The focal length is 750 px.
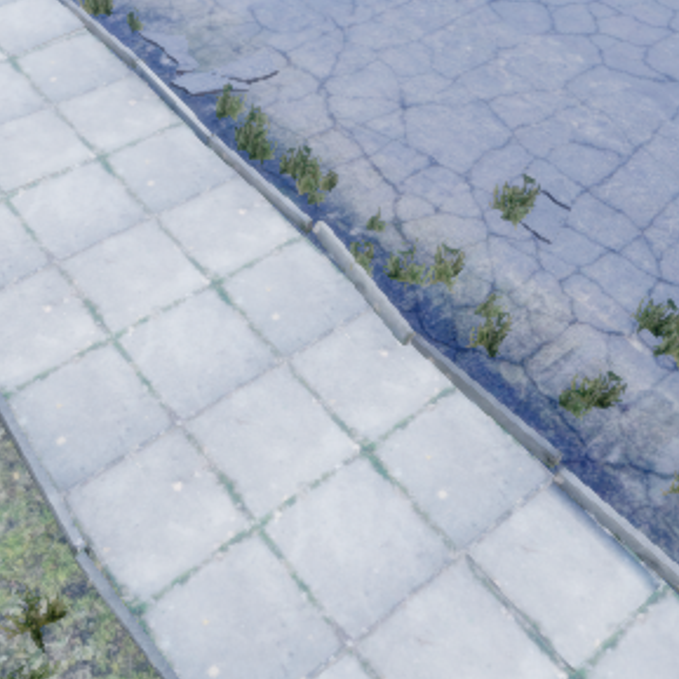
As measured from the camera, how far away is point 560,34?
9.31 metres

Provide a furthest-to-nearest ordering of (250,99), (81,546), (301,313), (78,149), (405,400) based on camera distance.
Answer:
(250,99) > (78,149) > (301,313) > (405,400) > (81,546)

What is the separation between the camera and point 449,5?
9487 millimetres

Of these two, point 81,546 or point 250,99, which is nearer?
point 81,546

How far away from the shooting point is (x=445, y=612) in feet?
16.5

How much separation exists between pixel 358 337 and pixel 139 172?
9.18 feet

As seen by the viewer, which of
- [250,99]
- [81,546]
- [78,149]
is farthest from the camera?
[250,99]

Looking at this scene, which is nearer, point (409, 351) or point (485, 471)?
point (485, 471)

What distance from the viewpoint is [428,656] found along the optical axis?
15.9 ft

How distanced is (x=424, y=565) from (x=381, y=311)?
2128 mm

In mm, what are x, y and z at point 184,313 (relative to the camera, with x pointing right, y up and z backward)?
(-1328, 214, -6246)

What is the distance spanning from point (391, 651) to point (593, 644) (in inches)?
51.2

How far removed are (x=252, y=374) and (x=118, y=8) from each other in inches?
217

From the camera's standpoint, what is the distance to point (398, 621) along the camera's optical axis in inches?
195

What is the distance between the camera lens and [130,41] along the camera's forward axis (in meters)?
8.45

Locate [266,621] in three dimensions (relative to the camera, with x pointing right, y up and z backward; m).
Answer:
(-0.49, -1.83, -4.85)

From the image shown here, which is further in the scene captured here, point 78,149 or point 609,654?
point 78,149

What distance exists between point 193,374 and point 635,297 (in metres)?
3.94

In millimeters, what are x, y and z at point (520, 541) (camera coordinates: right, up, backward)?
(1231, -1406, -5350)

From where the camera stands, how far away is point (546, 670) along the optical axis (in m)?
4.89

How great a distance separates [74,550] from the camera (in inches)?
192

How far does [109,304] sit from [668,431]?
4604 mm

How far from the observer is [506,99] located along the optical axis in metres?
8.43
